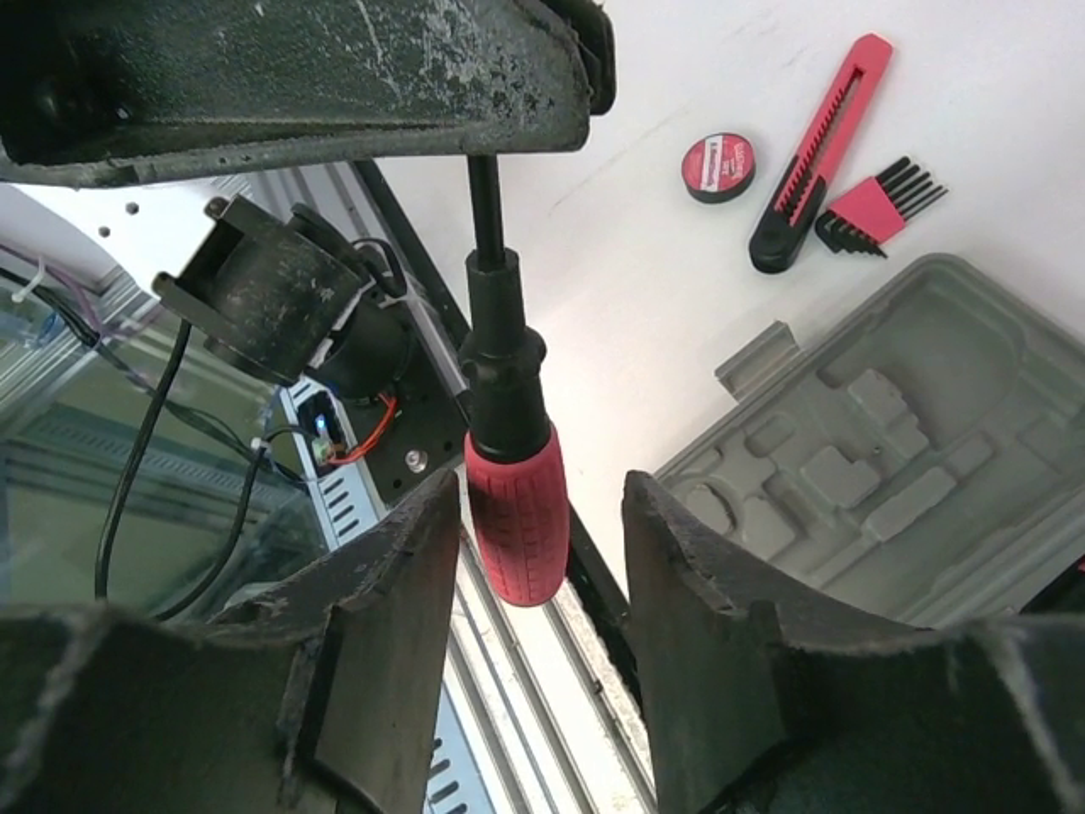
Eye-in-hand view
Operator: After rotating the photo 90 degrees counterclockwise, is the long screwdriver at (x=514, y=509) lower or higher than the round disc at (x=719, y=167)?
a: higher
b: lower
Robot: b
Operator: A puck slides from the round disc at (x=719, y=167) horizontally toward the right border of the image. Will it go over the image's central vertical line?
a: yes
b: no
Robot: b
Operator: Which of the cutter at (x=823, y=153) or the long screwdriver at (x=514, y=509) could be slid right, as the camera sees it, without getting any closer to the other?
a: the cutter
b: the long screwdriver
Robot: a
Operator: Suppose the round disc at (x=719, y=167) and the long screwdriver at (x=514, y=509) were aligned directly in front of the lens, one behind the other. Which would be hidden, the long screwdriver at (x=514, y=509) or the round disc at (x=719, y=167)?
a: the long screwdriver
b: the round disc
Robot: b
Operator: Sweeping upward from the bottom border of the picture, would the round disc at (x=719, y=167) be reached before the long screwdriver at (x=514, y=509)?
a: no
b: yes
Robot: a
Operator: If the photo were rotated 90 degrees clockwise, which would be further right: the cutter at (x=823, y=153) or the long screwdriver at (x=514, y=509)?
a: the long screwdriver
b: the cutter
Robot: b
